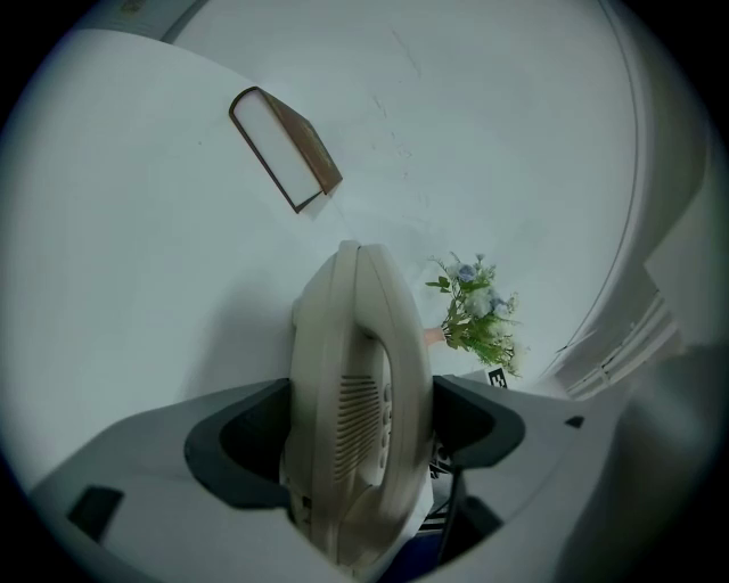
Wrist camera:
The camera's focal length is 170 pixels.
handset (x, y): (x=408, y=393)
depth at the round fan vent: not found
